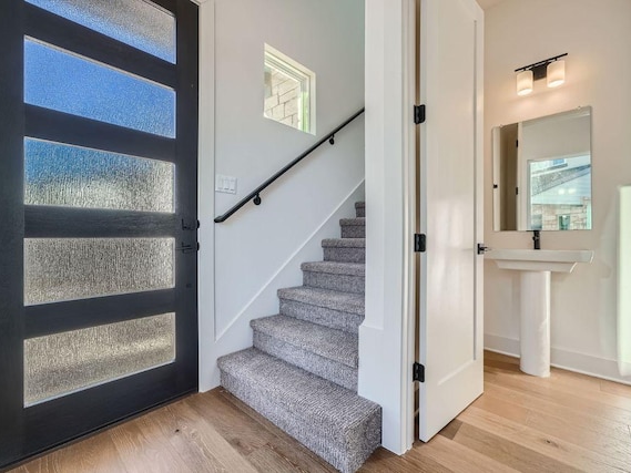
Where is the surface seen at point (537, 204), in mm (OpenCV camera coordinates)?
(1793, -260, 2453)

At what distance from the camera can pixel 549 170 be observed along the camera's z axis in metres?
2.42

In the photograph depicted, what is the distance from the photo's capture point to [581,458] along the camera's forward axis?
134 centimetres

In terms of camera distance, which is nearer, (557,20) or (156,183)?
(156,183)

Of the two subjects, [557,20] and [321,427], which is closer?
[321,427]

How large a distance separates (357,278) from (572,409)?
141cm

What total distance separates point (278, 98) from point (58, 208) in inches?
73.4

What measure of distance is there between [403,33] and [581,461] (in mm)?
2049

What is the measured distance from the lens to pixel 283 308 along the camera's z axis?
2.30m

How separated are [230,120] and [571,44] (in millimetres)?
2599

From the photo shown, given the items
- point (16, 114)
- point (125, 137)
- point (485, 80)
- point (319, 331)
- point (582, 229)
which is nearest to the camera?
point (16, 114)

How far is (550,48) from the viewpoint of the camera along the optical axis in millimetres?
2371

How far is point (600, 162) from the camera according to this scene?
219 cm

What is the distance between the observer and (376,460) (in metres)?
1.33

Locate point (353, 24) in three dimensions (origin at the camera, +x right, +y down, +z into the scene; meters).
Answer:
(0.40, -2.26, 3.22)

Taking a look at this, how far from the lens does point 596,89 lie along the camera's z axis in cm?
220

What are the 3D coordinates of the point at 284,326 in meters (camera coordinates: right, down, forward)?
(-0.21, 0.60, 2.00)

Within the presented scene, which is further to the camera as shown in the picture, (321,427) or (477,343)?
(477,343)

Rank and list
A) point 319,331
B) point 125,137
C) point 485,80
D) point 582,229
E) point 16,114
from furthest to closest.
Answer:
point 485,80
point 582,229
point 319,331
point 125,137
point 16,114

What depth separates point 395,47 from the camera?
1.39m

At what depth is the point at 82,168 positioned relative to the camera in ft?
4.81

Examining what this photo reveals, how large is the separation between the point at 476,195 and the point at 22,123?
2339 millimetres

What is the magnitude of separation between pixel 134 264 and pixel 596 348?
10.2 ft
